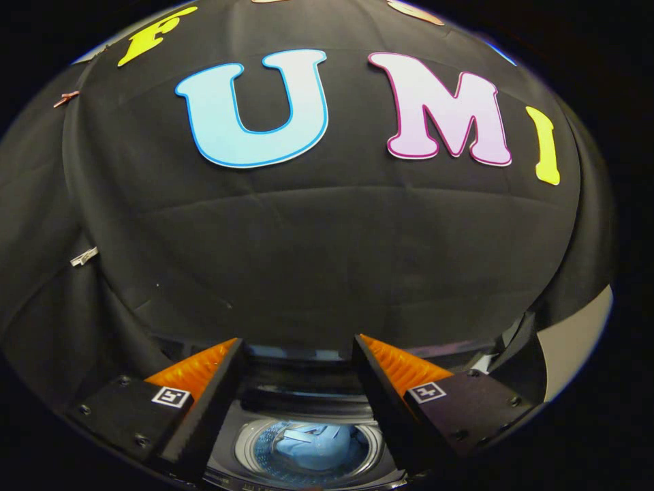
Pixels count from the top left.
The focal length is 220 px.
[INFO] the point at [157, 121] camera distance: 13.1 inches
[INFO] the point at [356, 146] depth estimate: 15.8 inches
[INFO] depth to the point at [203, 204]: 17.6 inches
[INFO] depth at the point at [345, 241]: 19.5 inches
[INFO] closest between the point at [374, 158] and the point at [337, 246]: the point at [374, 158]
[INFO] the point at [438, 177] depth: 16.9 inches
[INFO] measured distance the point at [374, 158] to the point at [203, 204]: 15.7 inches
